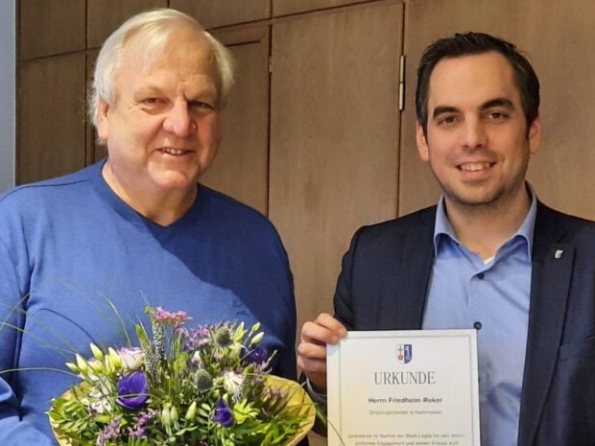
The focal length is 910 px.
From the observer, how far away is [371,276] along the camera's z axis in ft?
5.86

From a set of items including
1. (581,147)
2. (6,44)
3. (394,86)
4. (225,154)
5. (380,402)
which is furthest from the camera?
(6,44)

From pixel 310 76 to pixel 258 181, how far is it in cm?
49

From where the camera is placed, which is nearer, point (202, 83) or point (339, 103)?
point (202, 83)

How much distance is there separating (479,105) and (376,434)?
627 millimetres

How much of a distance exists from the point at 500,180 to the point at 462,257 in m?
0.17

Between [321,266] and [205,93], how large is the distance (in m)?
1.88

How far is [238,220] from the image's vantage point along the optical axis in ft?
5.96

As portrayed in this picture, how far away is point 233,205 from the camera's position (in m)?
1.84

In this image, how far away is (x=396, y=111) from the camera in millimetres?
3234

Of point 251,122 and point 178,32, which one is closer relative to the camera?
point 178,32

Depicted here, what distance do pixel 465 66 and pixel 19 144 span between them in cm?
393

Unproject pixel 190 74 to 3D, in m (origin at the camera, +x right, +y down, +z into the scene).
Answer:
(-0.19, -0.27, 1.65)

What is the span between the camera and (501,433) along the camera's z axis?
1606mm

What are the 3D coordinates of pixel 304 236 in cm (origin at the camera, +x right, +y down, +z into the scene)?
(3, 5, 355)

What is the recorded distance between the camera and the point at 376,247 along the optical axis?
181 cm

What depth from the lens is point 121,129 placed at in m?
1.64

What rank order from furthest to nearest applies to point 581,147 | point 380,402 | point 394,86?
point 394,86
point 581,147
point 380,402

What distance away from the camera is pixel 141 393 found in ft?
3.97

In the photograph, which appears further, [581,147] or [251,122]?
[251,122]

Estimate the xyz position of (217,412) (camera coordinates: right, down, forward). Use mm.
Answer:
(-107, 252, 1199)

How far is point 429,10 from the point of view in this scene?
3.13 m

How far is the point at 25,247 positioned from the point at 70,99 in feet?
11.0
